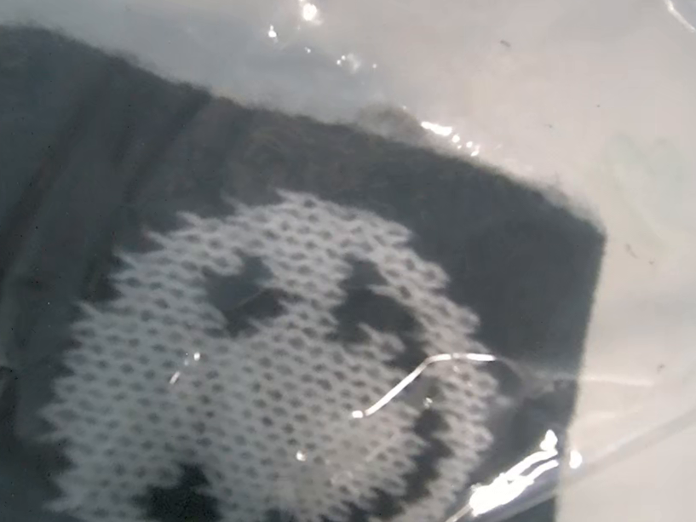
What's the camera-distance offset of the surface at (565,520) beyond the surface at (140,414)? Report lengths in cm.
5.1 cm.
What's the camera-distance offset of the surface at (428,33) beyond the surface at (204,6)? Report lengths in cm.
2.8 cm.
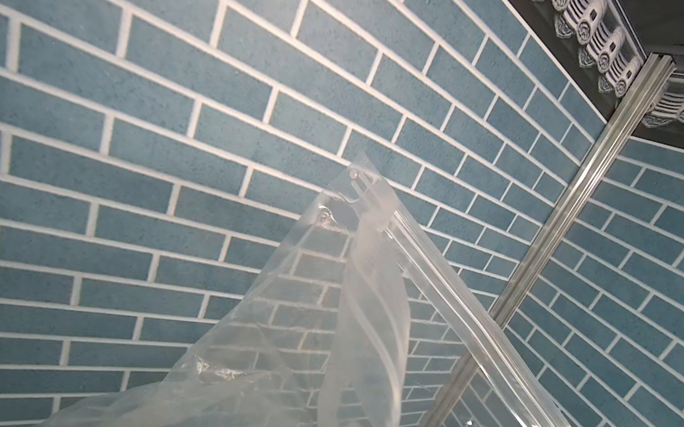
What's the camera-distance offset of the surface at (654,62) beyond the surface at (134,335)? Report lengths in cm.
10.5 cm.
